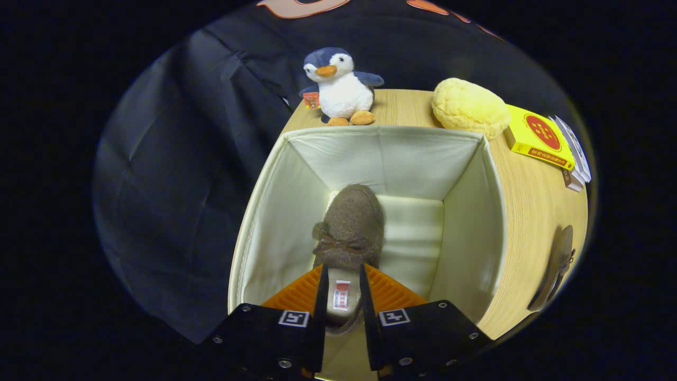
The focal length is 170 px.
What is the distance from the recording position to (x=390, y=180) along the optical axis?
21.8cm

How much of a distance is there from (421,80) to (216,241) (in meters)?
1.065

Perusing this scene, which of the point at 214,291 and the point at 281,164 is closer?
the point at 281,164

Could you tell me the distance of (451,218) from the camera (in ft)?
0.633

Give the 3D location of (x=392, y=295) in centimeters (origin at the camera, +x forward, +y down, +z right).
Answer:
(8.6, 6.8, 2.9)

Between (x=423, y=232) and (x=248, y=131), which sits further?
(x=248, y=131)

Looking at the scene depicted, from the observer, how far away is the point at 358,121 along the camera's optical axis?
0.348 meters

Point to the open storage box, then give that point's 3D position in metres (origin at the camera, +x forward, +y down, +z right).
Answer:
[275, 211], at (0.163, 0.017, -0.068)

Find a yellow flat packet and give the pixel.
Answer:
(538, 136)

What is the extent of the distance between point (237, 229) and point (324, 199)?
2.178 feet

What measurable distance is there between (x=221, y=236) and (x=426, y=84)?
3.443ft

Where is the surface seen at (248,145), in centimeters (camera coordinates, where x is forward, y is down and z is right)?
(69.7, -28.1, -44.7)

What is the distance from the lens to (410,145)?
0.483 feet

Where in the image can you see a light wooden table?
(533,211)

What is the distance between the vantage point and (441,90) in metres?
0.237

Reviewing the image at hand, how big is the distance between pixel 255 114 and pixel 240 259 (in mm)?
791

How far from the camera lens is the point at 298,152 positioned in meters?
0.187

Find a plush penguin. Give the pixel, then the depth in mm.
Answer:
[341,87], 288 mm

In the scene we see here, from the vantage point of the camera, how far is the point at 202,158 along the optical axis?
20.15 inches

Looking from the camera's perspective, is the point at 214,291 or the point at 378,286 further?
the point at 214,291

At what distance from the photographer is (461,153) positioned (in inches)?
5.25
